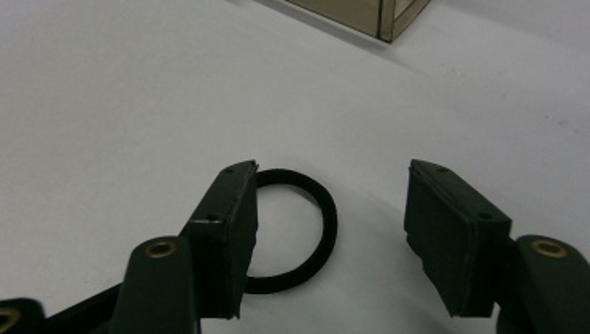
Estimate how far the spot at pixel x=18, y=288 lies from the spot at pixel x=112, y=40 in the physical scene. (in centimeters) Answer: 13.7
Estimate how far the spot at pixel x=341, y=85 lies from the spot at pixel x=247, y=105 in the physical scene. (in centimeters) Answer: 4.4
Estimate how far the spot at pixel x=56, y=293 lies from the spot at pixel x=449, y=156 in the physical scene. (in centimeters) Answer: 15.2
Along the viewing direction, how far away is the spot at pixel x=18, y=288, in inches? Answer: 5.1
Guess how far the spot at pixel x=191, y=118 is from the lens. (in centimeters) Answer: 15.9
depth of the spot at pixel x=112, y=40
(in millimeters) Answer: 199
